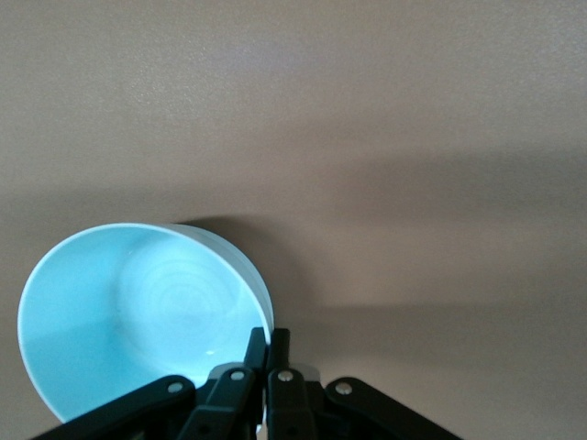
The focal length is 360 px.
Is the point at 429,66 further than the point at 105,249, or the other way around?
the point at 105,249

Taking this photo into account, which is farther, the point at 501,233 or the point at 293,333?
the point at 293,333

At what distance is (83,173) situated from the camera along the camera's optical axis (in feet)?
0.60

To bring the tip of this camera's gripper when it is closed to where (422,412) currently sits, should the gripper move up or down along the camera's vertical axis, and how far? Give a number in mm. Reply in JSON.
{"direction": "down", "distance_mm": 45}

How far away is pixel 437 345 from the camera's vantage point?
0.18 meters

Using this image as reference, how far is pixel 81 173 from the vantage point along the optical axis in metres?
0.18

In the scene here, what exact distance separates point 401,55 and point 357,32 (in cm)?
2.1

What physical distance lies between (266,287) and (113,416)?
9.8 centimetres

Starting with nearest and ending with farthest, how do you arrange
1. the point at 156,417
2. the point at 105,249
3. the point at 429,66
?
the point at 156,417, the point at 429,66, the point at 105,249

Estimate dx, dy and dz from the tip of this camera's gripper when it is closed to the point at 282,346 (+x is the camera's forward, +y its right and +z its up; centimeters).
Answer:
(-2.2, 0.6, 1.0)

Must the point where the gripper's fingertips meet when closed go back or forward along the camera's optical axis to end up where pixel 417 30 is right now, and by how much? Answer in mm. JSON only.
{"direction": "back", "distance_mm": 18}

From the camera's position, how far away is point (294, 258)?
179 mm

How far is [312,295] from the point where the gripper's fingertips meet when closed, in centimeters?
3.5

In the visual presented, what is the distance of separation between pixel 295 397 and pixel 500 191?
12.4 cm

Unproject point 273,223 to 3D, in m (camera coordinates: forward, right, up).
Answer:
(0.176, -0.011, -0.001)

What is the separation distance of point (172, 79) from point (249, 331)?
13.2 cm

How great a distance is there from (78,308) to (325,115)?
0.15 metres

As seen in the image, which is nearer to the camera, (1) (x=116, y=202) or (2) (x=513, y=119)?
(2) (x=513, y=119)

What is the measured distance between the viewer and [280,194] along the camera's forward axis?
6.75 inches

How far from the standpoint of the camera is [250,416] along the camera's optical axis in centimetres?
11.3

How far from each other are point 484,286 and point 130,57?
20.0cm

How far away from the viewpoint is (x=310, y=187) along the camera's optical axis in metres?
0.17

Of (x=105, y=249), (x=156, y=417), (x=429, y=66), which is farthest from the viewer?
(x=105, y=249)

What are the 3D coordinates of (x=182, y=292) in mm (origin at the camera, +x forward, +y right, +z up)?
(189, -60, -38)

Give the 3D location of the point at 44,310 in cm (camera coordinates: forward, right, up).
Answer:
(15.8, -11.3, -4.0)

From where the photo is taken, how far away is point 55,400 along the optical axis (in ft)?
0.52

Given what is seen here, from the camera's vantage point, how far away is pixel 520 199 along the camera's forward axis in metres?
0.16
